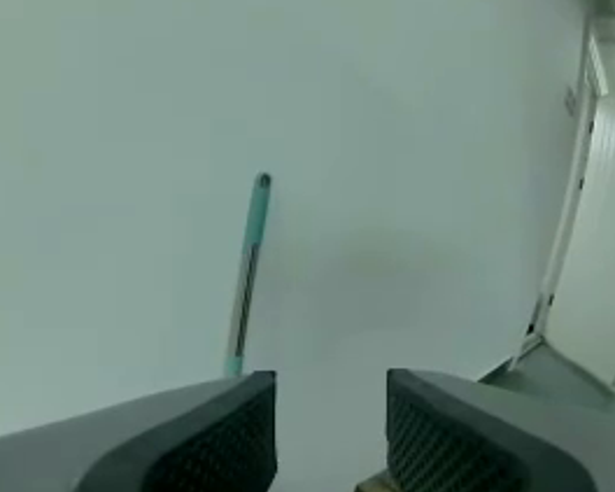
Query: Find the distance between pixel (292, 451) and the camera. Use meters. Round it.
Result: Roughly 0.68 meters.
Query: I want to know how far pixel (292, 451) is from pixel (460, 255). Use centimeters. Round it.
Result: My estimate is 65 centimeters.
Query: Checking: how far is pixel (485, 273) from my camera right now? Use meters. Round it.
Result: Its depth is about 1.08 meters.
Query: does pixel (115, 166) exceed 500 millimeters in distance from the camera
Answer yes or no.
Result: no
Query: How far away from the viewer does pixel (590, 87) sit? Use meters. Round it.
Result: Roughly 2.05 meters from the viewpoint.
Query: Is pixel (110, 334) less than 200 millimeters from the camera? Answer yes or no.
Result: no
